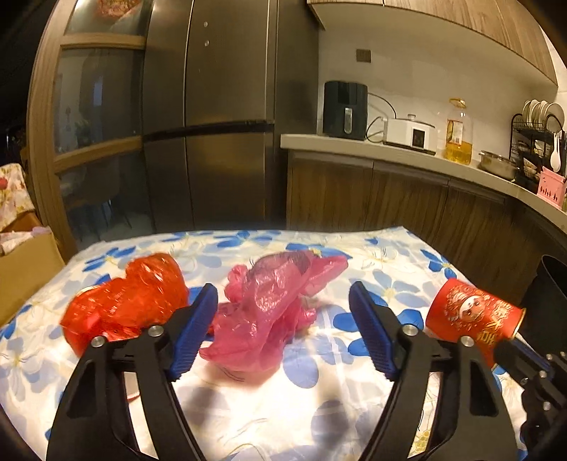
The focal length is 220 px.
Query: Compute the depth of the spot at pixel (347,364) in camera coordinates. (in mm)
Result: 153 mm.
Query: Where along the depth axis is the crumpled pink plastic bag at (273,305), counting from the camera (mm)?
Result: 128 mm.
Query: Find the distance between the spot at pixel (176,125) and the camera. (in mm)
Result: 756 mm.
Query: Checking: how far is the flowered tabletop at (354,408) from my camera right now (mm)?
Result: 116 mm.
